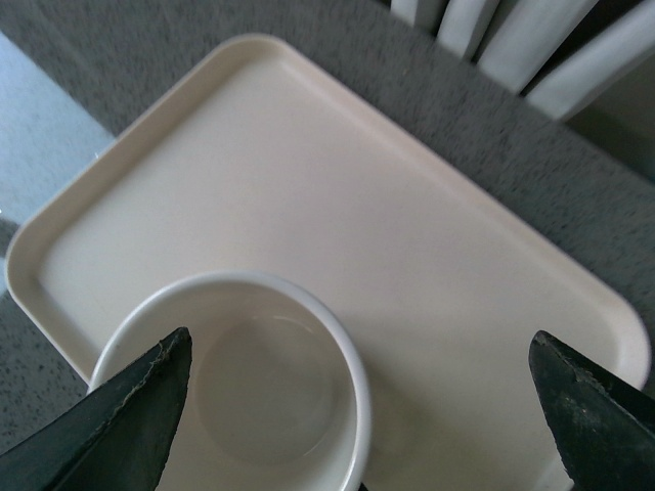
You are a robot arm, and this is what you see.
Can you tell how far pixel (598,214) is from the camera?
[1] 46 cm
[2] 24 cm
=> [2] 24 cm
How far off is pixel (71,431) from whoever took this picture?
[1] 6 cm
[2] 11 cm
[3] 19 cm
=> [1] 6 cm
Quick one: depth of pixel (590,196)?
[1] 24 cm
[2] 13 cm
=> [1] 24 cm
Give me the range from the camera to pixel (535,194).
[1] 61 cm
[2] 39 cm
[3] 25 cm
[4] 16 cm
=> [3] 25 cm
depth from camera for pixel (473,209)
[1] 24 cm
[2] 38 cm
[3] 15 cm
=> [1] 24 cm
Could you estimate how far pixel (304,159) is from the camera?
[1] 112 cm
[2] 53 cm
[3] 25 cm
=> [3] 25 cm
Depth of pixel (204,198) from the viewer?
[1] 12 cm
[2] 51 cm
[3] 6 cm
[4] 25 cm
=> [4] 25 cm
